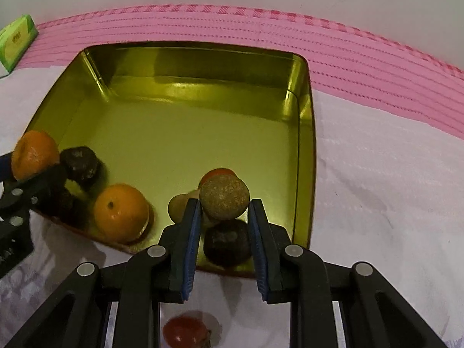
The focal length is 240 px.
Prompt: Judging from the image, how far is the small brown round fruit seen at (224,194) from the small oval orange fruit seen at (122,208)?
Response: 7.4 centimetres

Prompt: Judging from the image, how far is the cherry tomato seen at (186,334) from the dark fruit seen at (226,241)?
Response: 6.6 centimetres

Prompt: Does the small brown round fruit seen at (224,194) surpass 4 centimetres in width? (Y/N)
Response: N

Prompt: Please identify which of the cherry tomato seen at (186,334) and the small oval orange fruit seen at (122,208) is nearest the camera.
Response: The cherry tomato

